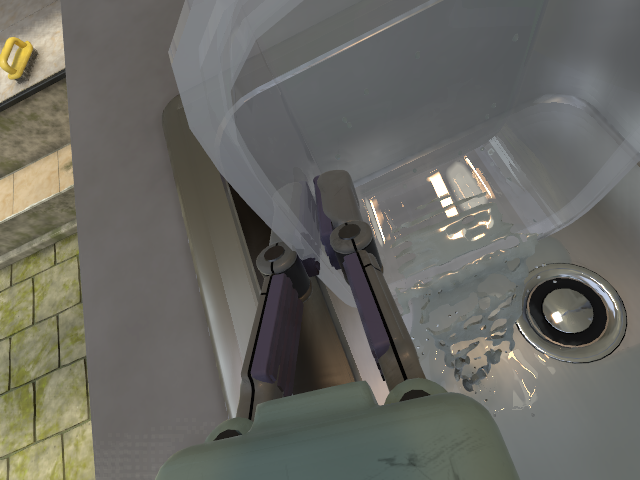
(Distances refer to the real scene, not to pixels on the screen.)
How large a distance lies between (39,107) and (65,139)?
0.156 meters

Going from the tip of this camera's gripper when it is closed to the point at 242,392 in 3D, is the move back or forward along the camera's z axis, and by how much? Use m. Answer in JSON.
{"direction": "back", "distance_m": 0.048}

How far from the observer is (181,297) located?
257 millimetres

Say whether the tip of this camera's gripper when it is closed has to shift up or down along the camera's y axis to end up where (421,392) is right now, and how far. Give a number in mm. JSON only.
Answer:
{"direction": "down", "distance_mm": 32}

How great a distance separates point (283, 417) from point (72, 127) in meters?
0.391

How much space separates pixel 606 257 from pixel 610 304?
4.5cm

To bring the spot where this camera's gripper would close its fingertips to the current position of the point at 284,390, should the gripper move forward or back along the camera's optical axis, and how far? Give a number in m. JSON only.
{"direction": "back", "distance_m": 0.043}

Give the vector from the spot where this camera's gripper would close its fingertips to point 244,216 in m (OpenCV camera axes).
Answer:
(-0.055, -0.011, 0.155)

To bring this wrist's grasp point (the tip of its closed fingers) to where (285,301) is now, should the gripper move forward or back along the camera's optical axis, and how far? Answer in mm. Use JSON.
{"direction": "back", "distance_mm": 33}

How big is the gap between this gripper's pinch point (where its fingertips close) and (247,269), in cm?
13.1

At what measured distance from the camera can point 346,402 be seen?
62mm

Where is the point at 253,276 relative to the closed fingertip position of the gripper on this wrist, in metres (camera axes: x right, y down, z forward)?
(-0.042, 0.031, 0.119)

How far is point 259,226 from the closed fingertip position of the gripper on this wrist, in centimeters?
18.6

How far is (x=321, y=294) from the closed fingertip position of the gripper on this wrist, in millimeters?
284

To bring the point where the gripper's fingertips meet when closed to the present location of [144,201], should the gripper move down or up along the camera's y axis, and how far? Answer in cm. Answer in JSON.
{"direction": "up", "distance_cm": 2.3}

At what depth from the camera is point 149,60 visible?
363 mm

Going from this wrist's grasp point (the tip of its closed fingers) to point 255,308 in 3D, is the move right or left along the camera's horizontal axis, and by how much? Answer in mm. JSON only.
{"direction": "left", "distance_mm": 39}

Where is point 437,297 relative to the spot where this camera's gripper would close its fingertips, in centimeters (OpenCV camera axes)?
(6.2, 3.7, 7.1)

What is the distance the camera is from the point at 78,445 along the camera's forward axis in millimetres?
1214

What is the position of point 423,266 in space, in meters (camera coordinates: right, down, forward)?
(0.053, 0.014, 0.195)
